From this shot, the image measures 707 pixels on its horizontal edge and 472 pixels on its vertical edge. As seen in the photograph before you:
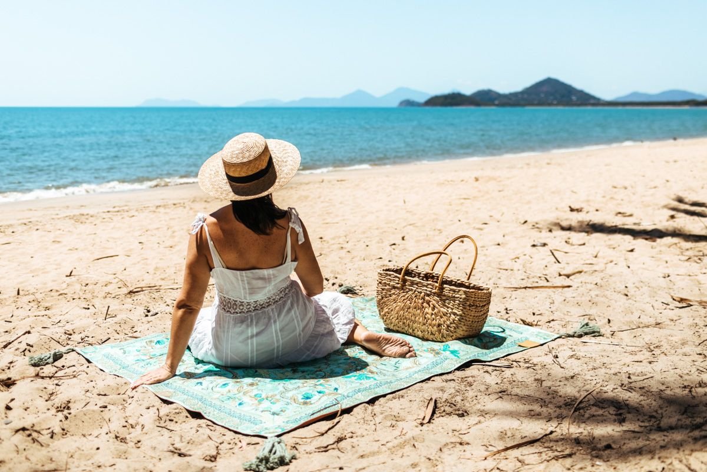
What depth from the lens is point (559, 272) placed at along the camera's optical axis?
538 cm

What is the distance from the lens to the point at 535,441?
2498 mm

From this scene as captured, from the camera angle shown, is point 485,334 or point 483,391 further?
point 485,334

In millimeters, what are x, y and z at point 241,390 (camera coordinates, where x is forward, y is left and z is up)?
(3105, 634, -871)

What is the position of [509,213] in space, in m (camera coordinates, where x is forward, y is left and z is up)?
(8.01, -2.27, 0.33)

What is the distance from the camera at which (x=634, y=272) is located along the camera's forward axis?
5211 mm

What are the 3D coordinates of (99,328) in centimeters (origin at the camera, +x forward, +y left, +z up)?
(427, 198, -72)

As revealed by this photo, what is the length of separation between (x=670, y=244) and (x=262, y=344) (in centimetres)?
487

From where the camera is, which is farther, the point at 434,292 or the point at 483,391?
the point at 434,292

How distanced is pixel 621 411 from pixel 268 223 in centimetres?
205

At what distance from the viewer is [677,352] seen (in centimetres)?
351

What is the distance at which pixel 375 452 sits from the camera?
2516mm

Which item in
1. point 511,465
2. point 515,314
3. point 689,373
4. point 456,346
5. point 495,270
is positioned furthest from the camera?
point 495,270

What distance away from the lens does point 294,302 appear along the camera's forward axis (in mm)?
3383

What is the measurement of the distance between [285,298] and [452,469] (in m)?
1.44

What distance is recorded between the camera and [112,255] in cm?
649

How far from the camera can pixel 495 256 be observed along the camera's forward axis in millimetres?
6031

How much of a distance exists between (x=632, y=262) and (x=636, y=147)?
763 inches

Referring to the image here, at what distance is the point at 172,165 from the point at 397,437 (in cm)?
1790

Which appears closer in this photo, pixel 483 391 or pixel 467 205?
pixel 483 391

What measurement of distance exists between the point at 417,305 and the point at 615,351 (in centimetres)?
134

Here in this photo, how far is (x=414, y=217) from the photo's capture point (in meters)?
8.08

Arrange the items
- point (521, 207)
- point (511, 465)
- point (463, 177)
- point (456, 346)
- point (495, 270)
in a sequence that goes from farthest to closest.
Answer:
1. point (463, 177)
2. point (521, 207)
3. point (495, 270)
4. point (456, 346)
5. point (511, 465)
